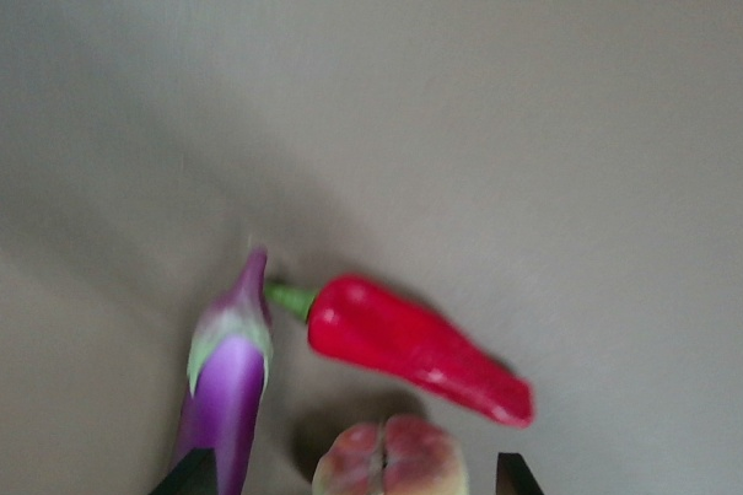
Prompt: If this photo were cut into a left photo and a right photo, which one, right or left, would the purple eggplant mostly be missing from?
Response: right

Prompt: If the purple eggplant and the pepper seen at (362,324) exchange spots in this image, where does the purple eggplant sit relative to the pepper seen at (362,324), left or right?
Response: right

